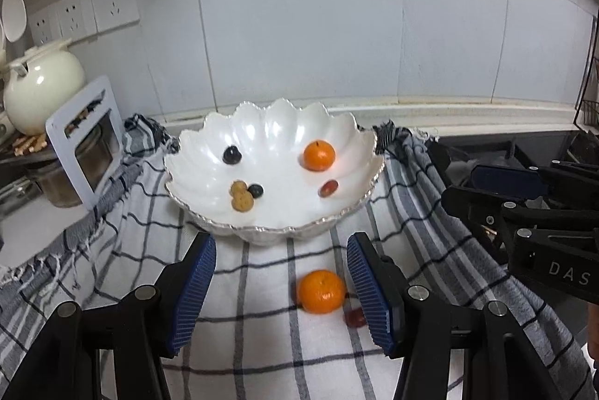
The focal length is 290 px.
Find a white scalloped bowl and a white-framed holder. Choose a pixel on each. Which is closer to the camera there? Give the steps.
White scalloped bowl: at (270, 137), depth ≈ 47.2 cm
White-framed holder: at (64, 143), depth ≈ 29.9 cm
Comparison: 29.9 < 47.2
Answer: white-framed holder
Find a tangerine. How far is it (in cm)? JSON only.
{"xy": [321, 290], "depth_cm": 23.9}
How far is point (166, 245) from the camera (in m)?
0.324
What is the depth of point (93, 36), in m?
0.392
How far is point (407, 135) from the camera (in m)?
0.421
